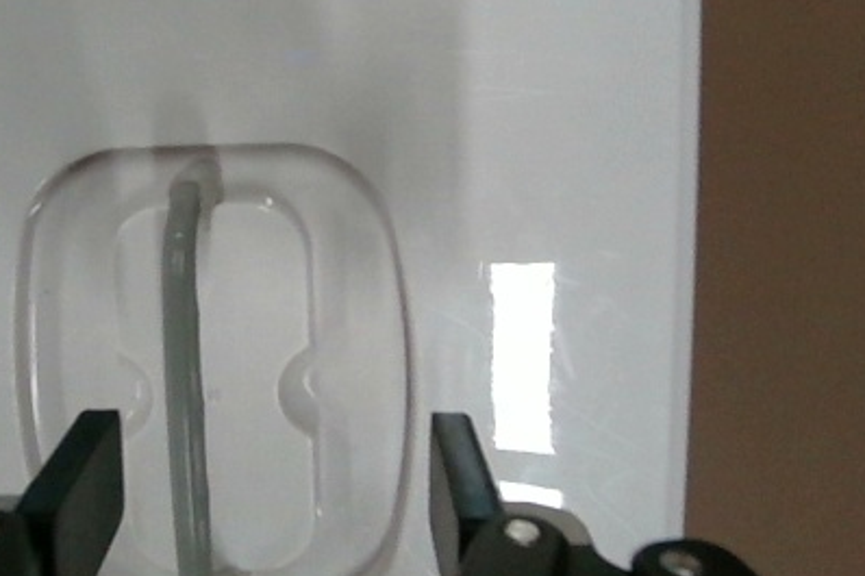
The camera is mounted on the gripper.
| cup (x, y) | not in view |
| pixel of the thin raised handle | (192, 374) |
